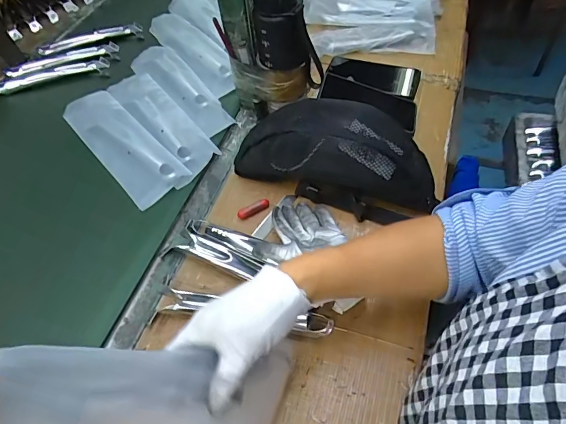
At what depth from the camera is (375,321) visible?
0.453 m

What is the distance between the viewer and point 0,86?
0.761 meters

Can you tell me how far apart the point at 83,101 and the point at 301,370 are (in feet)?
1.946

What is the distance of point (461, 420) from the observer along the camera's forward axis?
237 millimetres

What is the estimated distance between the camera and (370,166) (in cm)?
50.8

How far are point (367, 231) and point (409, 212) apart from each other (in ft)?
0.207

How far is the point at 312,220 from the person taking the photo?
53.1 centimetres

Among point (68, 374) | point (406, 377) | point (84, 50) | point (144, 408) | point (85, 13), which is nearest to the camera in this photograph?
point (68, 374)

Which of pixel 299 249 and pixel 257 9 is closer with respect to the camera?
pixel 299 249

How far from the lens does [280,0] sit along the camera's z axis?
51.0 cm

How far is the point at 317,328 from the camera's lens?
449 millimetres

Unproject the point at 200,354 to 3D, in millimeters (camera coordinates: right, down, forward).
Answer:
(-64, 111, 304)

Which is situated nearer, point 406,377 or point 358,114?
point 406,377

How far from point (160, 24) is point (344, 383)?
2.634 feet

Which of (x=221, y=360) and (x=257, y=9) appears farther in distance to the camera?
(x=257, y=9)

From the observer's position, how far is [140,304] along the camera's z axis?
19.16 inches

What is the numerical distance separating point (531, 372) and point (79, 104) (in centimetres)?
74.6

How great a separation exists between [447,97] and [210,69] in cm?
43.6

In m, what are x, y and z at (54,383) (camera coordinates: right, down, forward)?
(-0.139, 0.104, 0.237)

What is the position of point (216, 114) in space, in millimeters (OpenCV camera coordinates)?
(-114, -168, 673)

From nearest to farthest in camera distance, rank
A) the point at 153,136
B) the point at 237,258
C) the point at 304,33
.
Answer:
the point at 237,258
the point at 304,33
the point at 153,136

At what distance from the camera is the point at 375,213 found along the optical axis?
1.800ft

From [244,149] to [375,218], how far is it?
0.693 ft
